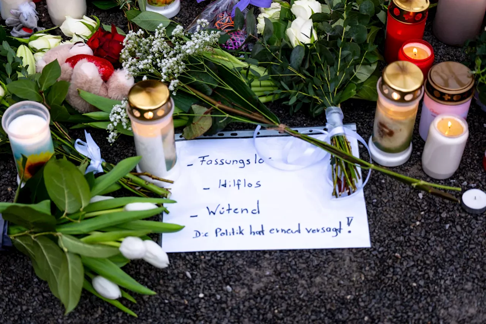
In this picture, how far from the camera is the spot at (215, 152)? ~1.50 m
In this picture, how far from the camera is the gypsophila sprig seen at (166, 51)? ~1.49 m
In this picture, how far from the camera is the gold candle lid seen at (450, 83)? ~1.39 m
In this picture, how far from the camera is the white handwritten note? ~1.44 m
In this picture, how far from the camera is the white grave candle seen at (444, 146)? ~1.39 m
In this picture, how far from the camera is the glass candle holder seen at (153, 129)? ~1.37 m
